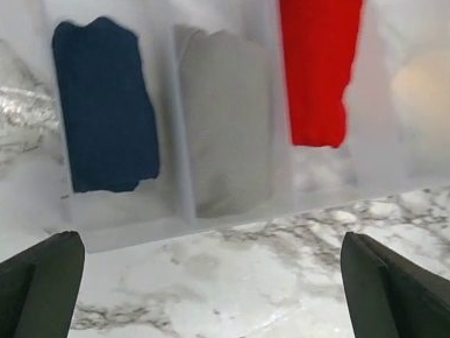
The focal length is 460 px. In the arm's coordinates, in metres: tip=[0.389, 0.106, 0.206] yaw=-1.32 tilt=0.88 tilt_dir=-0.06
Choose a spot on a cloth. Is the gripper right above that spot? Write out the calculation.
Cloth: pixel (105, 101)
Spot straight below the gripper: (128, 201)
Gap right in the image ≈ -0.020 m
Gap up in the image ≈ 0.064 m
Image right, in the arm's axes = (cos(yaw), sin(yaw)) = (cos(-1.32), sin(-1.32)) = (0.248, -0.969)
Image up, in the arm's axes = (-sin(yaw), cos(yaw)) = (0.969, 0.248)
Move = gap right × image right + gap up × image up = -0.020 × (0.248, -0.969) + 0.064 × (0.969, 0.248) = (0.057, 0.035) m
New position = tip + move = (0.389, 0.106) + (0.057, 0.035) = (0.446, 0.141) m
Length of the move = √(0.057² + 0.035²) = 0.067 m
Lined up (within 0.02 m)? 0.067 ≥ 0.02, so no
